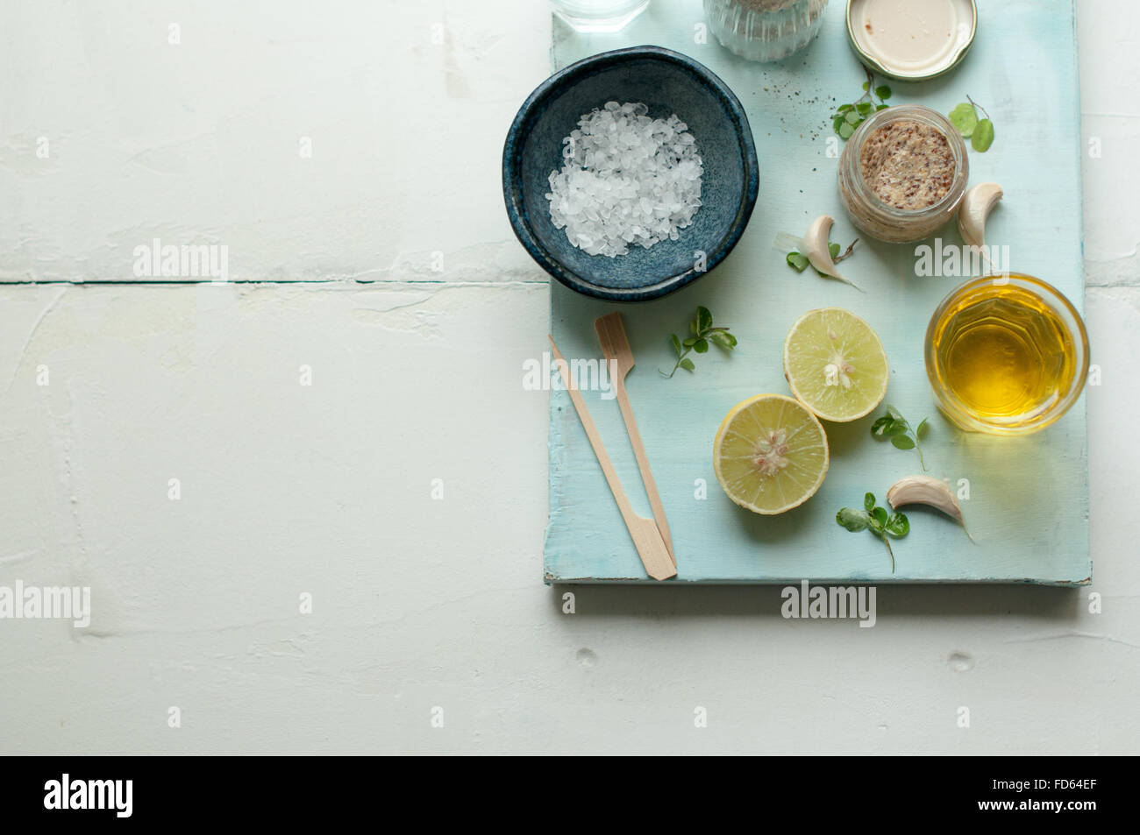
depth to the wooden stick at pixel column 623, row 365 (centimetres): 50.2
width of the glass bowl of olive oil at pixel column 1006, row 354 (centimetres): 6.8
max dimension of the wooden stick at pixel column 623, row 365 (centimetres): 11.3
